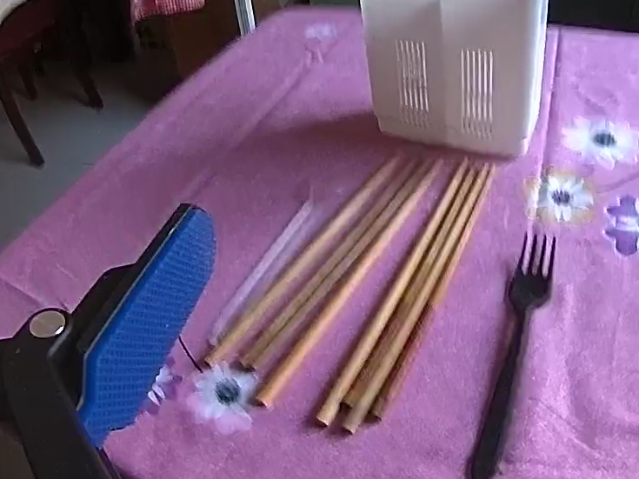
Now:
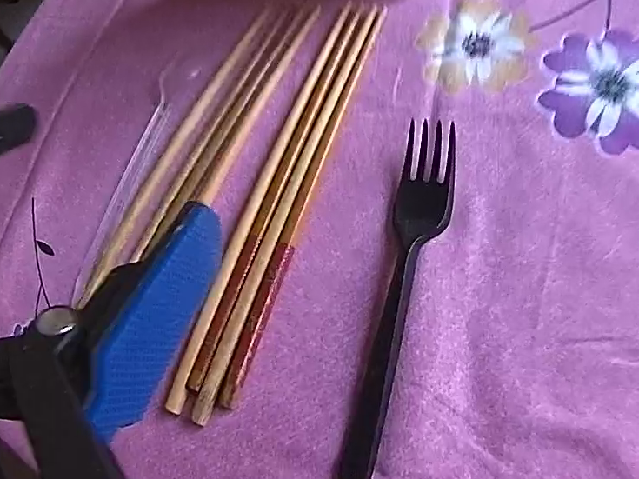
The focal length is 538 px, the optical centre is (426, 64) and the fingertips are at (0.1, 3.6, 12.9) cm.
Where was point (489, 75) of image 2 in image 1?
[570, 216]
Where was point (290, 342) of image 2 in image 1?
[431, 372]
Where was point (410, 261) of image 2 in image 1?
[526, 321]
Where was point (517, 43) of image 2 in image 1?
[589, 198]
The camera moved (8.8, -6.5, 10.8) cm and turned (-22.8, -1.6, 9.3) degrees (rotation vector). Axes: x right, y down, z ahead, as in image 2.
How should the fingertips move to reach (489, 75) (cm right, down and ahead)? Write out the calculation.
In image 1: (570, 216)
Lens distortion: too large to triangulate
Estimated depth ≈ 26.9 cm
Right of the camera = (x - centre x) * depth / focal length = (489 - 426) * 26.9 / 538 = 3.1 cm
Down from the camera = (y - centre y) * depth / focal length = (75 - 64) * 26.9 / 538 = 0.5 cm
Offset = (right, down, depth) - fingertips = (3.1, 0.5, 26.9) - (0.1, 3.6, 12.9) = (3.0, -3.1, 14.0) cm
Is that point where the fingertips would close? no
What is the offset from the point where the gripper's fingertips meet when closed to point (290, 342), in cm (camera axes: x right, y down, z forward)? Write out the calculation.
In image 1: (431, 372)
Lens distortion: large, but it has little effect on this depth
With the camera's turn undone = (431, 372) rotated by (22.8, 1.6, -9.3) degrees = (472, 126)
Parallax in y = 126 - 342 = -216 px
Pixels from centre = 126 - 64 = 62 px
Depth = (focal length * move down - pixels from centre * move ahead) / parallax = (538 * (-6.5) - 62 * 10.8) / (-216) = (-3497 - 669.6) / (-216) = -4166.6 / (-216) = 19.3 cm
Right of the camera ≈ -5.5 cm
Down from the camera ≈ 11.4 cm
Offset = (right, down, depth) - fingertips = (-5.5, 11.4, 19.3) - (0.1, 3.6, 12.9) = (-5.6, 7.8, 6.4) cm
Is that point where the fingertips would close? no
